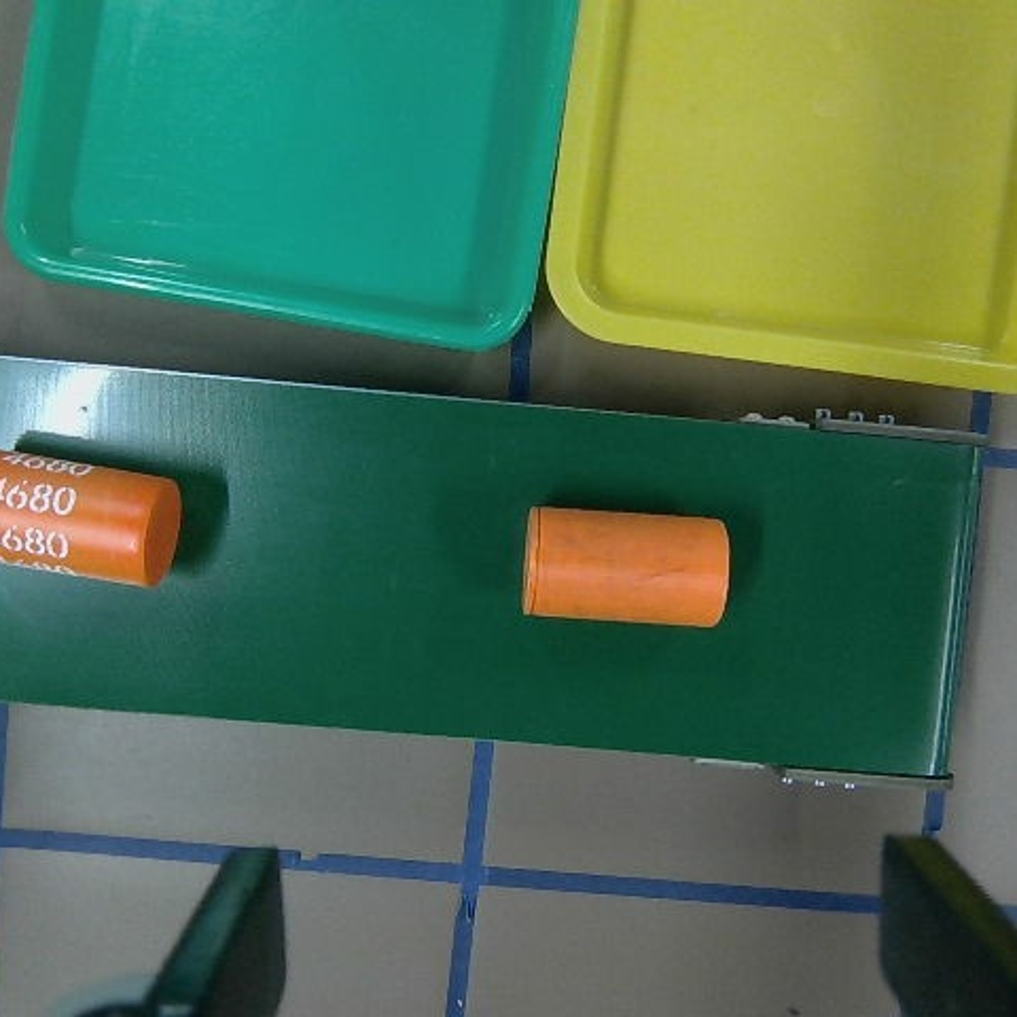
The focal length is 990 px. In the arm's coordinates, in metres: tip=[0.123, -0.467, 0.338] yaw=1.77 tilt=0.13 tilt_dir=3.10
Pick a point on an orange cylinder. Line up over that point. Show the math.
Orange cylinder: pixel (24, 509)
Going straight down, the gripper lands at: (513, 649)
Gap right in the picture ≈ -0.199 m
Gap up in the picture ≈ 0.066 m
Picture right, in the arm's axes = (cos(yaw), sin(yaw)) = (cos(1.77), sin(1.77)) = (-0.198, 0.980)
Picture up, in the arm's axes = (-sin(yaw), cos(yaw)) = (-0.980, -0.198)
Move = gap right · picture right + gap up · picture up = -0.199 · (-0.198, 0.980) + 0.066 · (-0.980, -0.198) = (-0.025, -0.208) m
New position = tip + move = (0.123, -0.467) + (-0.025, -0.208) = (0.098, -0.675) m
Distance to move = √((-0.025)² + (-0.208)²) = 0.209 m
Lined up already (within 0.02 m)? 0.209 ≥ 0.02, so no
